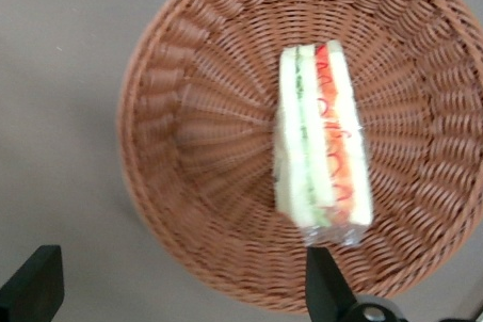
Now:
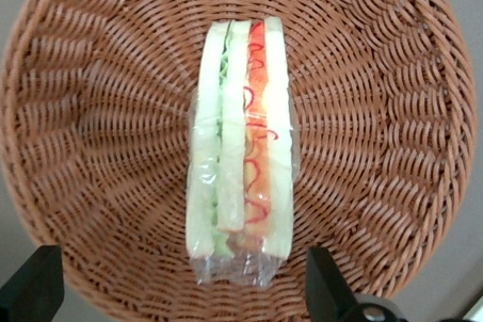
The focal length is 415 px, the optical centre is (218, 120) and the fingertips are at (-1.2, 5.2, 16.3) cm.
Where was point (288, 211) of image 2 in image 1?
[366, 190]
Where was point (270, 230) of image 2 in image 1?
[355, 205]
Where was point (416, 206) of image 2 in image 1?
[462, 184]
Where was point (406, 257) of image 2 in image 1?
[457, 226]
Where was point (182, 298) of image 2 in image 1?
[271, 273]
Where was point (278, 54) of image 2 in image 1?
[342, 70]
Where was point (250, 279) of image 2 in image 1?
[346, 241]
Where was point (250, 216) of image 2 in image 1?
[338, 196]
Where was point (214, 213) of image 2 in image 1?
[312, 195]
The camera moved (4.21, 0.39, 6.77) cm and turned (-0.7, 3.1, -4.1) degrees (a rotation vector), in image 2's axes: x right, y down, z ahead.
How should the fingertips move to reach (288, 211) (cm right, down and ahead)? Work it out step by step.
Match in image 1: (366, 190)
Lens distortion: small
Corrected for the turn = (366, 190) rotated by (0.7, -3.1, 4.1) degrees = (336, 193)
Parallax in x = 336 − 288 = 48 px
Pixels from centre = 336 − 218 = 118 px
Depth = (focal length × move right − pixels from centre × move ahead) / parallax = (415 × 4.21 − 118 × 6.77) / 48 = (1747.15 − 798.86) / 48 = 948.29 / 48 = 19.8 cm
Right of the camera = (x − centre x) × depth / focal length = (288 − 218) × 19.8 / 415 = 3.3 cm
Down from the camera = (y − centre y) × depth / focal length = (211 − 120) × 19.8 / 415 = 4.3 cm
From the fingertips = (right, down, depth) − fingertips = (3.3, 4.3, 19.8) − (-1.2, 5.2, 16.3) = (4.5, -0.9, 3.5) cm
Between the fingers? no
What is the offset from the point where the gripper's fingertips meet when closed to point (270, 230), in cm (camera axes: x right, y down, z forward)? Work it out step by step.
Match in image 1: (355, 205)
Lens distortion: small
Corrected for the turn = (355, 205) rotated by (0.7, -3.1, 4.1) degrees = (324, 207)
Parallax in x = 324 − 270 = 54 px
Pixels from centre = 324 − 218 = 106 px
Depth = (focal length × move right − pixels from centre × move ahead) / parallax = (415 × 4.21 − 106 × 6.77) / 54 = (1747.15 − 717.62) / 54 = 1029.53 / 54 = 19.1 cm
Right of the camera = (x − centre x) × depth / focal length = (270 − 218) × 19.1 / 415 = 2.4 cm
Down from the camera = (y − centre y) × depth / focal length = (230 − 120) × 19.1 / 415 = 5.1 cm
From the fingertips = (right, down, depth) − fingertips = (2.4, 5.1, 19.1) − (-1.2, 5.2, 16.3) = (3.6, -0.1, 2.8) cm
Between the fingers? no
